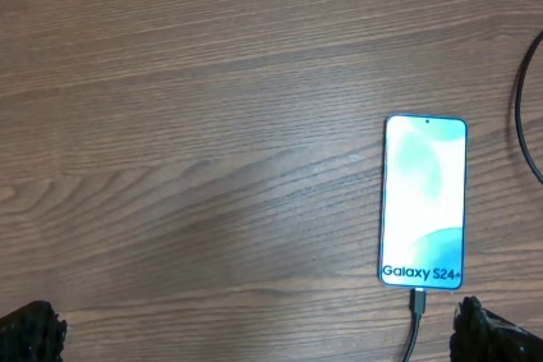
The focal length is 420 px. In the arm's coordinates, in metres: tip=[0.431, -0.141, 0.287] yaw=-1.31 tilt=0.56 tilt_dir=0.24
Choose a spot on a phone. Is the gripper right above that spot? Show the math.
Phone: at (427, 138)
Spot straight below the gripper: (255, 249)
Gap right in the picture ≈ 0.157 m
Gap up in the picture ≈ 0.104 m
Picture right, in the arm's axes = (cos(yaw), sin(yaw)) = (cos(-1.31), sin(-1.31)) = (0.258, -0.966)
Picture up, in the arm's axes = (-sin(yaw), cos(yaw)) = (0.966, 0.258)
Move = gap right × picture right + gap up × picture up = 0.157 × (0.258, -0.966) + 0.104 × (0.966, 0.258) = (0.141, -0.125) m
New position = tip + move = (0.431, -0.141) + (0.141, -0.125) = (0.572, -0.266) m
Distance to move = √(0.141² + (-0.125)²) = 0.188 m
Lined up (within 0.02 m)? 0.188 ≥ 0.02, so no
